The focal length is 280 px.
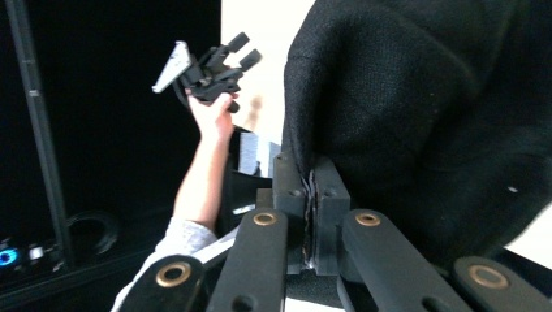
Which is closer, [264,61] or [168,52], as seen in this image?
[264,61]

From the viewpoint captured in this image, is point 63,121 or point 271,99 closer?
point 271,99

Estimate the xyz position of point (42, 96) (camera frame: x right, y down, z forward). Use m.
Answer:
(-0.817, -0.211, 0.985)

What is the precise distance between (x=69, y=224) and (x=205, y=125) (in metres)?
1.117

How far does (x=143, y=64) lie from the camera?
46.53 inches

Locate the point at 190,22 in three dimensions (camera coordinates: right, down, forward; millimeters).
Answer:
(-366, -585, 1225)

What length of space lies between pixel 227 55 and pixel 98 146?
974 mm

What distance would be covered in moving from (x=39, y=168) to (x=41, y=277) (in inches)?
17.83

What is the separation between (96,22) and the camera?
1048 millimetres

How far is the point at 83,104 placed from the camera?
1110mm

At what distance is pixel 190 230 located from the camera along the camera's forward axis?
1.770ft

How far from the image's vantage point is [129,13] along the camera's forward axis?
3.589 ft

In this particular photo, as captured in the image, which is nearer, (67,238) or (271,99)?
(271,99)

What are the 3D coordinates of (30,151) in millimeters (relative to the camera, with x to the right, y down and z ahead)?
(-918, -20, 1053)

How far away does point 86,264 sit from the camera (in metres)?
1.231

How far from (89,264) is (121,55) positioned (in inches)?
35.90

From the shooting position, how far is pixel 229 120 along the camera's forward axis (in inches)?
20.60

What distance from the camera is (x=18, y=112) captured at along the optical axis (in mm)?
994

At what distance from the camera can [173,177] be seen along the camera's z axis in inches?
56.43

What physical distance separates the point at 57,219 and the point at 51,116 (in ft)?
1.344

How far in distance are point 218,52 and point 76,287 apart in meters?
1.260
